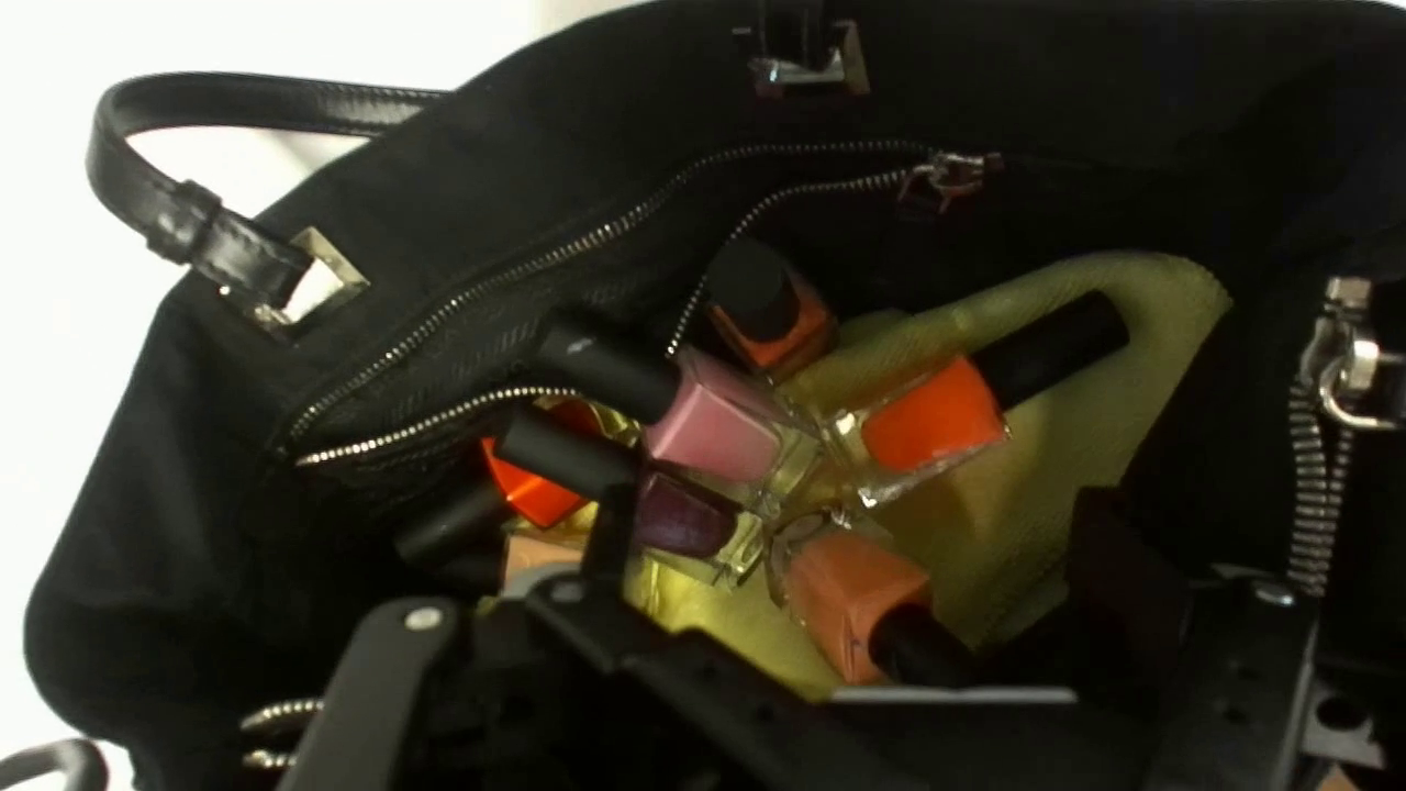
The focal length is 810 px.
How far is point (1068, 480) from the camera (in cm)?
21.7
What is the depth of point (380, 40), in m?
0.232
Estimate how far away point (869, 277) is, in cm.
22.4
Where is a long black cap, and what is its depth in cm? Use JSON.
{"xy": [1077, 336], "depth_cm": 20.8}
